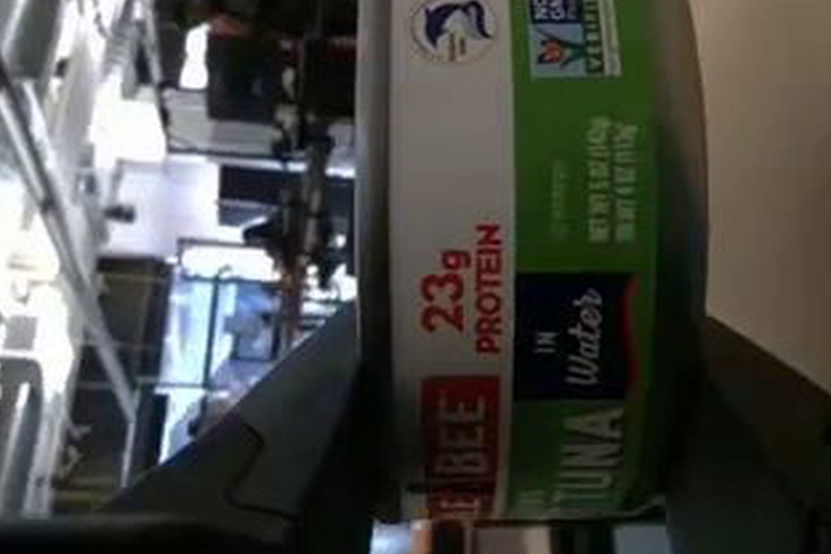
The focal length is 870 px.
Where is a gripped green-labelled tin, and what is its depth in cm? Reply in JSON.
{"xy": [531, 134], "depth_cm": 8.3}
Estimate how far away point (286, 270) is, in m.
4.47
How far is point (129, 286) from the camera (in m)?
4.62
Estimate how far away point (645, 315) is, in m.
0.08
